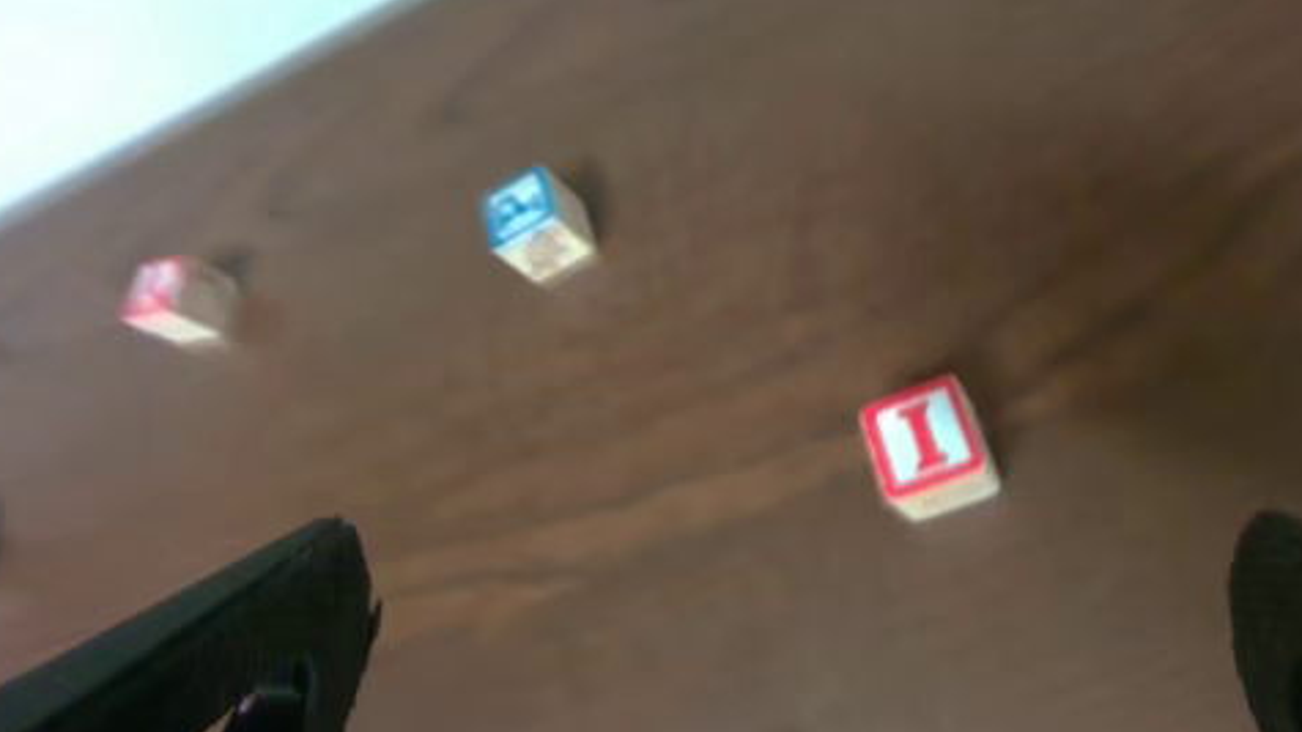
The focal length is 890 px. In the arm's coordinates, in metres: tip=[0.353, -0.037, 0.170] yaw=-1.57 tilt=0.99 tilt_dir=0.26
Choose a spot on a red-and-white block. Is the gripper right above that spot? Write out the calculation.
Red-and-white block: pixel (919, 426)
Spot straight below the gripper: (1030, 695)
Offset right in the picture ≈ -0.018 m
Offset up in the picture ≈ 0.068 m
Picture right, in the arm's axes = (cos(yaw), sin(yaw)) = (cos(-1.57), sin(-1.57)) = (0.001, -1.000)
Picture up, in the arm's axes = (-sin(yaw), cos(yaw)) = (1.000, 0.001)
Move = offset right × picture right + offset up × picture up = -0.018 × (0.001, -1.000) + 0.068 × (1.000, 0.001) = (0.068, 0.018) m
Goal = tip + move = (0.353, -0.037) + (0.068, 0.018) = (0.421, -0.019) m
Length of the move = √(0.068² + 0.018²) = 0.070 m
Lined up (within 0.02 m)? 0.070 ≥ 0.02, so no
